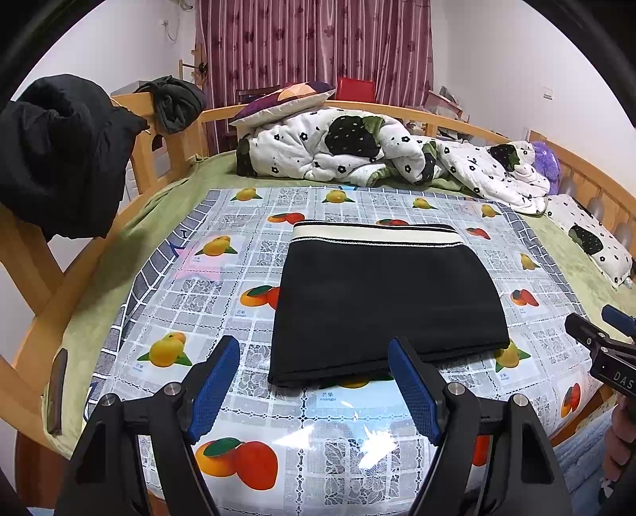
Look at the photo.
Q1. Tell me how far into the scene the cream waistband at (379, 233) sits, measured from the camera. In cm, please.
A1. It's 40.8 cm away.

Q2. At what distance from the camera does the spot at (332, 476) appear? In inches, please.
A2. Roughly 7.0 in from the viewpoint.

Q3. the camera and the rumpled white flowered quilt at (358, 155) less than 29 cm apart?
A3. Nope

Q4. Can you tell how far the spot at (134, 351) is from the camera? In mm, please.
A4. Depth: 266 mm.

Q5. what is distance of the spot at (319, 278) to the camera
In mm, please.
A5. Its depth is about 351 mm.

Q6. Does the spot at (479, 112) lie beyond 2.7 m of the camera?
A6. Nope

